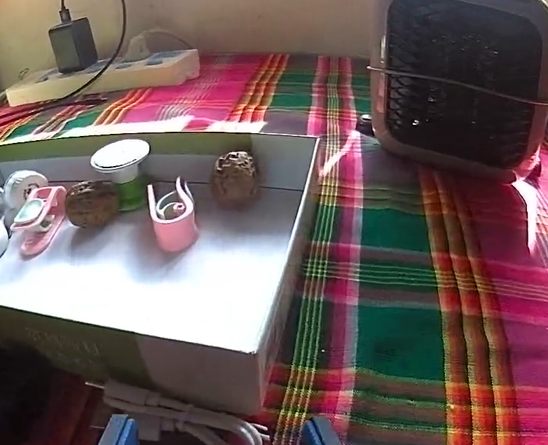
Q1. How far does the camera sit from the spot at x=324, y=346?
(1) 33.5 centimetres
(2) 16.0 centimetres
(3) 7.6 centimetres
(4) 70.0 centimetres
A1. 2

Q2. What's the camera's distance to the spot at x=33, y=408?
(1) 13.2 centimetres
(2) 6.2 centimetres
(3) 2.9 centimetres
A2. 1

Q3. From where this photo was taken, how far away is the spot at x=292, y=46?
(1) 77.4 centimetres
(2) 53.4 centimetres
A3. 2

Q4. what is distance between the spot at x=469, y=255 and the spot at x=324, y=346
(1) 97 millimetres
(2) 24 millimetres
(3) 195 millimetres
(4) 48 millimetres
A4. 1

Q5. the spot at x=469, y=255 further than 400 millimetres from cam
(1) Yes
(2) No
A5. 2

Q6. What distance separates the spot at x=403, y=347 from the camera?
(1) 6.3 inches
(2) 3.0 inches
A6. 1

